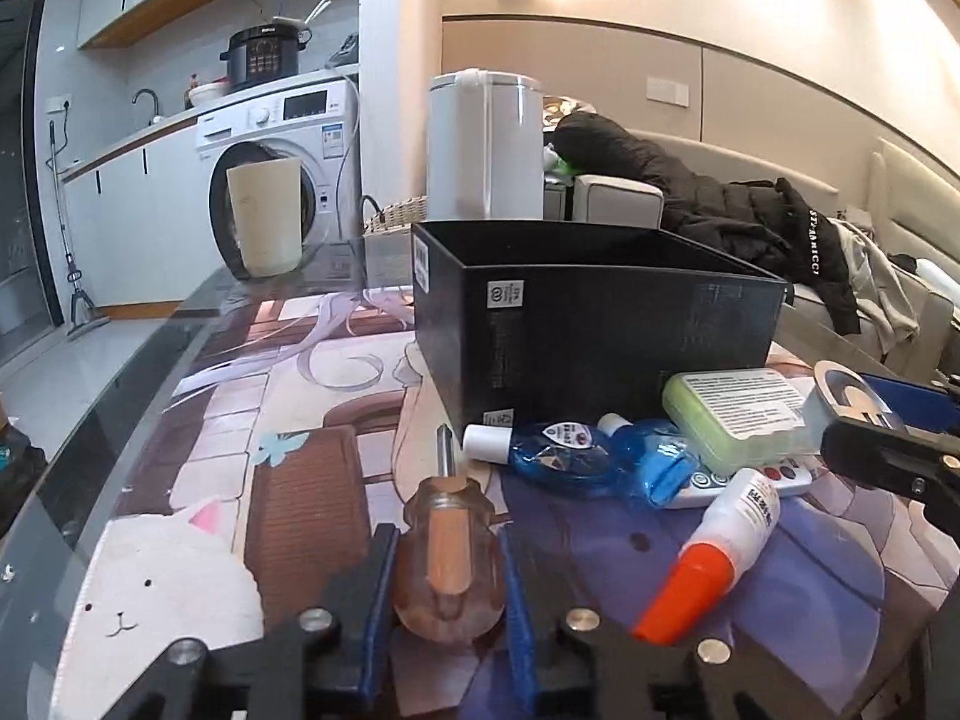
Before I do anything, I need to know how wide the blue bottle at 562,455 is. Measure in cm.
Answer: 2.1cm.
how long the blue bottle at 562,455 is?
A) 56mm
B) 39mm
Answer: A) 56mm
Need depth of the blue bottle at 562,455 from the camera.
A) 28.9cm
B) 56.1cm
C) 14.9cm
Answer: C) 14.9cm
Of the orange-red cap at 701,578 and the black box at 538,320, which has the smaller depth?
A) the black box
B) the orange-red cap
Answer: B) the orange-red cap
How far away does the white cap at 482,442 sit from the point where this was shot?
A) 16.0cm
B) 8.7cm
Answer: A) 16.0cm
